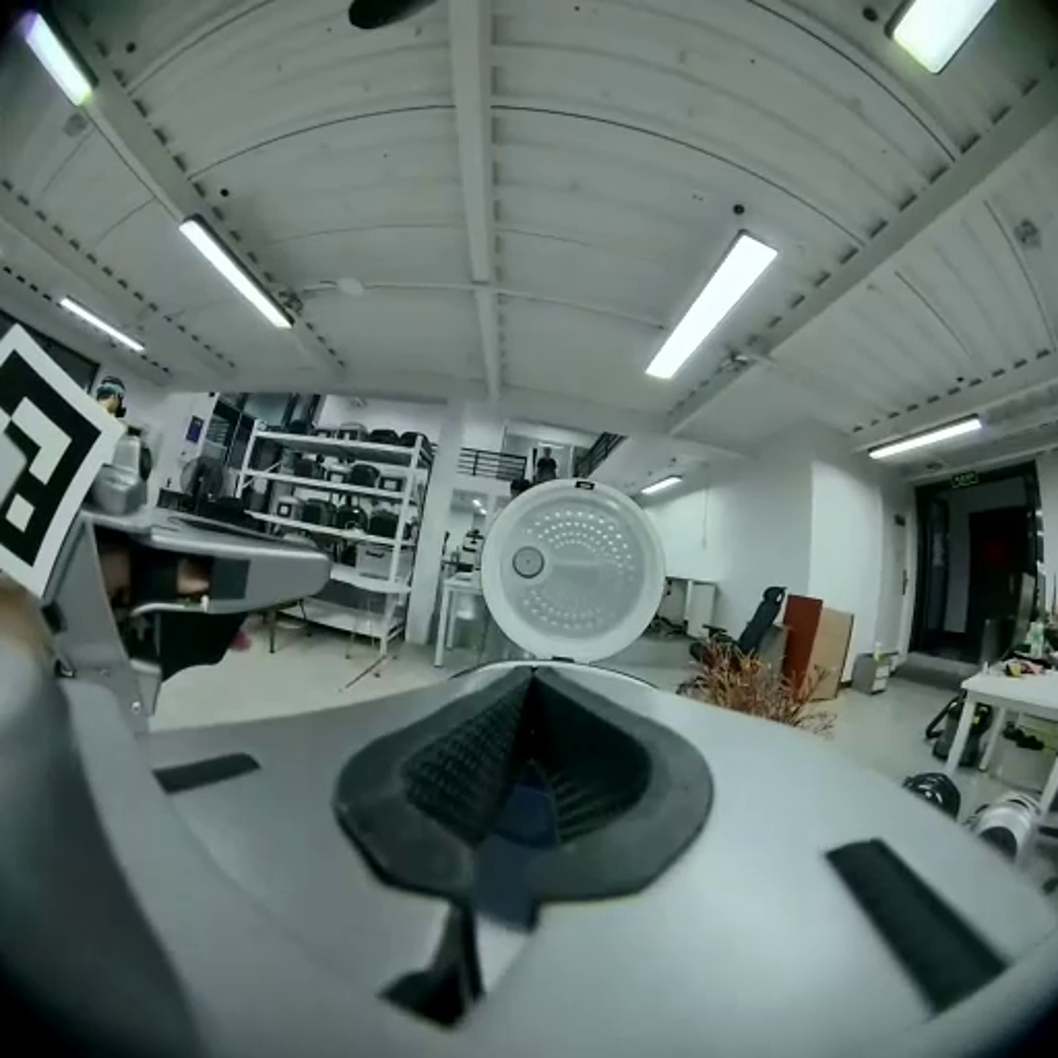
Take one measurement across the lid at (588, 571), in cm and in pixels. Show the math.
Real span ~ 26.4 cm
Endpoints: (482, 571), (664, 571)
Span in the image = 664 - 482 = 182 px
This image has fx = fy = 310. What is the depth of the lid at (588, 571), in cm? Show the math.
Depth = focal length * real span / span in the image = 310 * 26.4 / 182 = 45.0 cm
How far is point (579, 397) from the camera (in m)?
3.32
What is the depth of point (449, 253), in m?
1.58
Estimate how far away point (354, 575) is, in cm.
254.3
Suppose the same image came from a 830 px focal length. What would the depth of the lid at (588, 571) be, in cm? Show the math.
Depth = focal length * real span / span in the image = 830 * 26.4 / 182 = 120.4 cm
